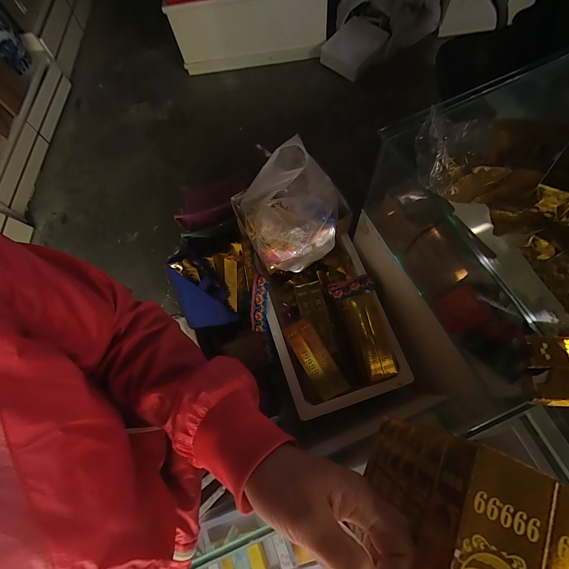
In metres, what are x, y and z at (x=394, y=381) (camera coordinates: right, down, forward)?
(0.301, 0.264, 0.792)

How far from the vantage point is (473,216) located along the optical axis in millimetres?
727

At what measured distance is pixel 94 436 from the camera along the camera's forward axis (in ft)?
0.622

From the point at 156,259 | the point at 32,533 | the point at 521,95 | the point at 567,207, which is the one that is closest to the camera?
the point at 32,533

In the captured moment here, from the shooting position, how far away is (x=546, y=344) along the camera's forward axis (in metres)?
0.388

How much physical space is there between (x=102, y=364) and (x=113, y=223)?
67.71 inches

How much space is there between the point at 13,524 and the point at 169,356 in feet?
0.468

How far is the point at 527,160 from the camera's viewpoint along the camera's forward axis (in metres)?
0.436

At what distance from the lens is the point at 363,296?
2.737 feet

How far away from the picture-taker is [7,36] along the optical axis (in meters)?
1.485

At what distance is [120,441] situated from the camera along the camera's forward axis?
0.722ft

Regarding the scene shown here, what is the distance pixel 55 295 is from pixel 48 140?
7.716 ft

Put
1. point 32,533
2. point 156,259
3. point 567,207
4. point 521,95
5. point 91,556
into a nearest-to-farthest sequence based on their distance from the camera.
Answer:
point 32,533, point 91,556, point 567,207, point 521,95, point 156,259

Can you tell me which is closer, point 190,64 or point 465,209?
point 465,209

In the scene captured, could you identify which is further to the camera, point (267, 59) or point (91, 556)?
point (267, 59)

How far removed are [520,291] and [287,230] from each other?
1.858 feet

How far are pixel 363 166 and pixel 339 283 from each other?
3.385 feet

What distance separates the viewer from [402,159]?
2.513ft

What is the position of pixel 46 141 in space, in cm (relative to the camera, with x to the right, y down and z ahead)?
(-154.4, -92.5, 187.7)

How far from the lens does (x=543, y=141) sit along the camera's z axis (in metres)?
0.425

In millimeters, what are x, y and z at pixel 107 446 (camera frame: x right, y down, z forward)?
(-123, 112, 201)

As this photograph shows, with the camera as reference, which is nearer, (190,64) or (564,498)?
(564,498)

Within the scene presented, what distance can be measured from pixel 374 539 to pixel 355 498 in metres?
0.026
